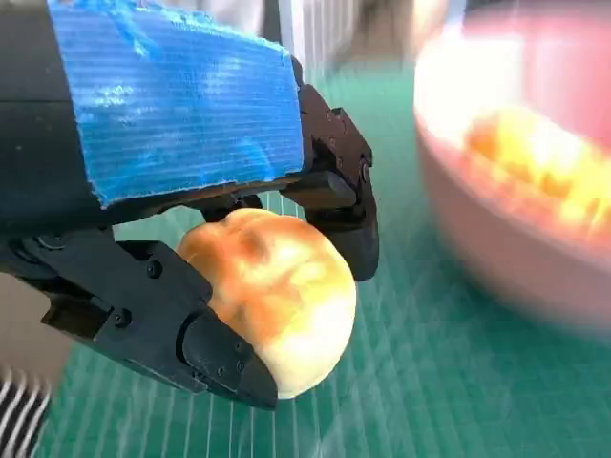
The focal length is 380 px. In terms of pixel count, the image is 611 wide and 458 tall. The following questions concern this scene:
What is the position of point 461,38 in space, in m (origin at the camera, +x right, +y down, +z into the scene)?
(0.099, -0.121, 0.233)

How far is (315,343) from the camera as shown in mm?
111

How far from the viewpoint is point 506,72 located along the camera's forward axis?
253mm

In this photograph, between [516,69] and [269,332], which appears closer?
[269,332]

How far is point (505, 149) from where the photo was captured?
0.20m

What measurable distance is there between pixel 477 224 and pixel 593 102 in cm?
17.8

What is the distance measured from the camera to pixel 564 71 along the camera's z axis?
254mm

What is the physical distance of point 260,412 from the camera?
0.18 metres

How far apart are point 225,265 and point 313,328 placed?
0.03 metres

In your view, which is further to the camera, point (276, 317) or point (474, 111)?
point (474, 111)

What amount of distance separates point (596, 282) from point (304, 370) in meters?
0.11

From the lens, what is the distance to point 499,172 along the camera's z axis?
0.20 m

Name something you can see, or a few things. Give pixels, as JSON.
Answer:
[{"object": "blue tape", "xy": [173, 105]}]

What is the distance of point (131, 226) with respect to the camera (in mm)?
274

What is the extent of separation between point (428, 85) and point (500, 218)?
10.1 cm

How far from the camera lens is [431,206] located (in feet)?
0.90

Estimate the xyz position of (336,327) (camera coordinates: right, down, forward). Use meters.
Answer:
(0.010, 0.029, 0.114)

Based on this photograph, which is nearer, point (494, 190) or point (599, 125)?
point (494, 190)
